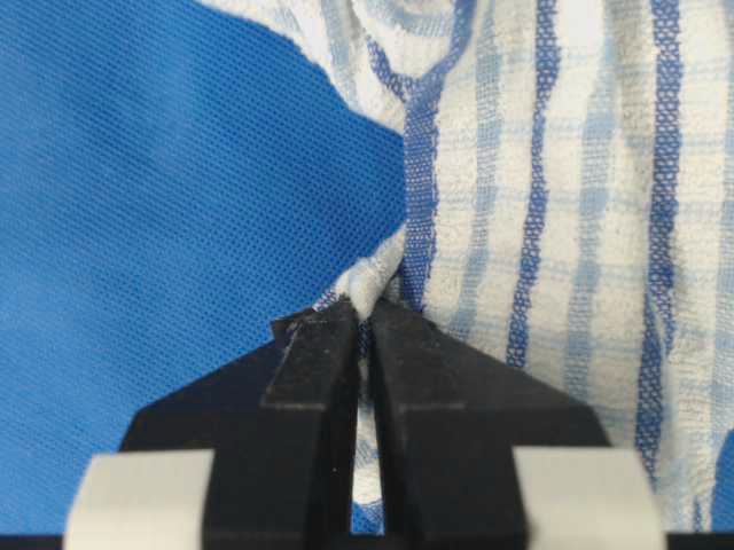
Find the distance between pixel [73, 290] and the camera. about 0.173m
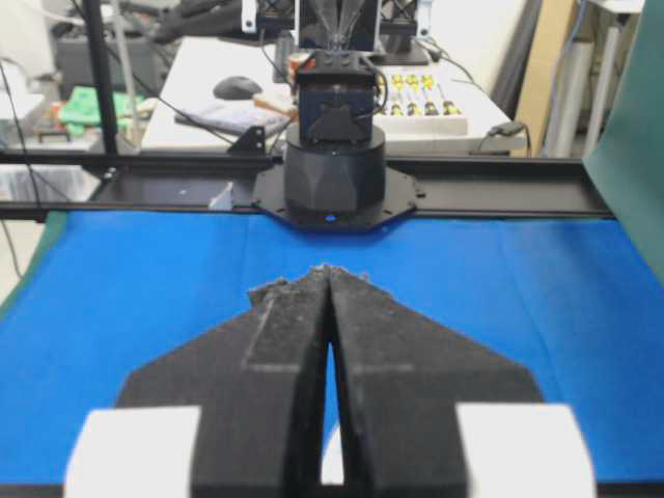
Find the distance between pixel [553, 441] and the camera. about 0.078m
